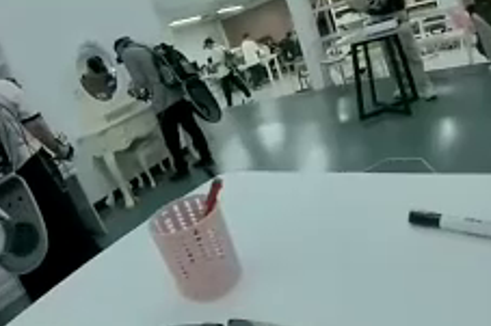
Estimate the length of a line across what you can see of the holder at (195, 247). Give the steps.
Actual size ≈ 8.0 cm
Edge pixels: (167, 264), (227, 234)
Size in pixels = √((227 - 167)² + (264 - 234)²) = 67 px
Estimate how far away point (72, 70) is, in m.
2.882
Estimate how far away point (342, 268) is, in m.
0.348
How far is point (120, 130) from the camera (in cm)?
301.8
